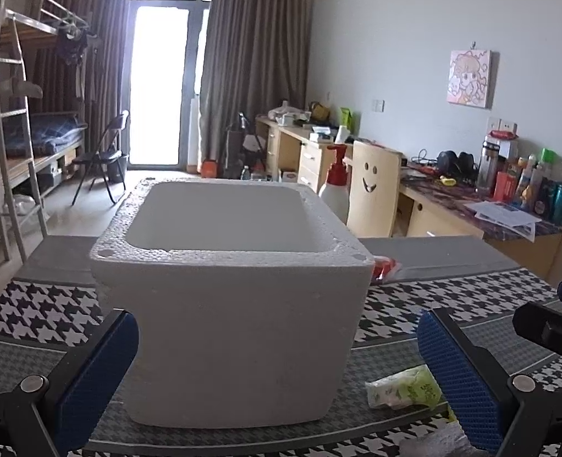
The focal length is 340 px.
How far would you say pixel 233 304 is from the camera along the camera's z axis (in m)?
0.19

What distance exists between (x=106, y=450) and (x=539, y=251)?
50.01 inches

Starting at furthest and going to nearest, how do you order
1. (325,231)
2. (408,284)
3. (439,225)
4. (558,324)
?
(439,225)
(408,284)
(325,231)
(558,324)

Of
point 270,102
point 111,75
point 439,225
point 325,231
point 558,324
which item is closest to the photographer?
point 558,324

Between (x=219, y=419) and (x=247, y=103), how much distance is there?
3.71 metres

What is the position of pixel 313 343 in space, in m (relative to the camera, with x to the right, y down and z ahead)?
(0.022, 0.077, 0.215)

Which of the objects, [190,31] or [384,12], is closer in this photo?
[384,12]

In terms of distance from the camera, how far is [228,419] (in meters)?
0.23

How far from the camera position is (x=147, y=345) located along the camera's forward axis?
0.626ft

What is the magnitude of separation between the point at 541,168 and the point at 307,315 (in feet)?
4.33

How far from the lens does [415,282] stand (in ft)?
1.66

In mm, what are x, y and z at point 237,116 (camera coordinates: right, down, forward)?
(-436, -1125, 3279)

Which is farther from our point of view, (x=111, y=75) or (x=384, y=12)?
(x=111, y=75)

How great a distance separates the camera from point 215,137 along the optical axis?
3621 millimetres

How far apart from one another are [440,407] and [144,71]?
397.6cm

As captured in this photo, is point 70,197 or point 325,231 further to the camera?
point 70,197

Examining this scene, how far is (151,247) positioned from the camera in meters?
0.28

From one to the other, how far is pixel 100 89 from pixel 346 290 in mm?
3751

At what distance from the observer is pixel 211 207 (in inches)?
12.85

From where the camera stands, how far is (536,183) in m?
1.03

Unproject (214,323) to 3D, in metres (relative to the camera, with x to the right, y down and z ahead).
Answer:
(-0.039, 0.056, 0.193)

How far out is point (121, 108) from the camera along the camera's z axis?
3291 millimetres

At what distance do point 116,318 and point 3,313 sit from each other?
14.19 inches
